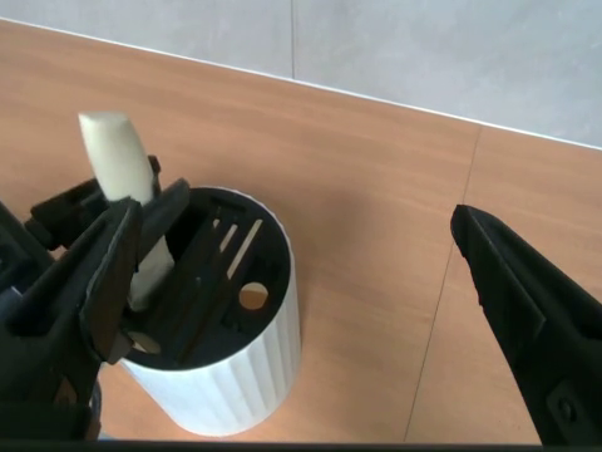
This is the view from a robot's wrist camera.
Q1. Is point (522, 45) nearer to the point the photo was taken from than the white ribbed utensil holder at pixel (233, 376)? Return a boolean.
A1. false

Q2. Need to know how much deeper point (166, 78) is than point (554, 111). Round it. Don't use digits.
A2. six inches

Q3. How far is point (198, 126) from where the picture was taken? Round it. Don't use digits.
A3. twenty-seven inches

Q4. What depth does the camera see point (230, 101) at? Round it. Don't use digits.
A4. twenty-eight inches

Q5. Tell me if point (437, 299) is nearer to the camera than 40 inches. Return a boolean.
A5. true

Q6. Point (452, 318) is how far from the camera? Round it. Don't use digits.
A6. nineteen inches

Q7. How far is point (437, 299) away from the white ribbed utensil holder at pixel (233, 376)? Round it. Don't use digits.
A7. twelve inches

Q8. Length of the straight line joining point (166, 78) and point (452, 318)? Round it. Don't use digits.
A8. twenty-five inches

